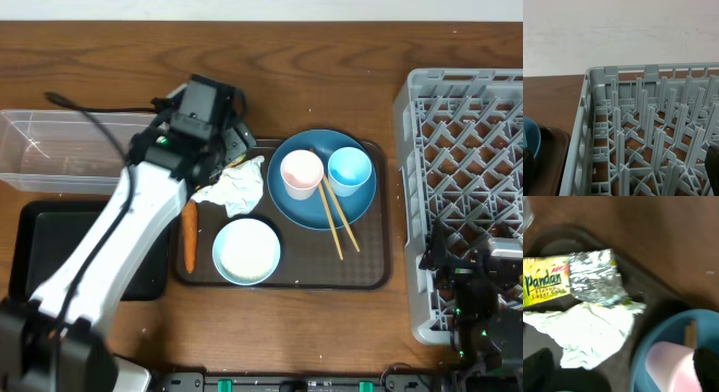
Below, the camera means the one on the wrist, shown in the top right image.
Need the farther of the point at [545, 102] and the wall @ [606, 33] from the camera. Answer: the wall @ [606, 33]
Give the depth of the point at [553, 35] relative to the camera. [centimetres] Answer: 54 cm
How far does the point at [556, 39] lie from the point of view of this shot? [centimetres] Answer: 55 cm
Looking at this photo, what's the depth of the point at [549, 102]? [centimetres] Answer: 46 cm
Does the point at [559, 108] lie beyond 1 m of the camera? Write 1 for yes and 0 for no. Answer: 0
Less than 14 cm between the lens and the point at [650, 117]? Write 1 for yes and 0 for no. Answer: 0
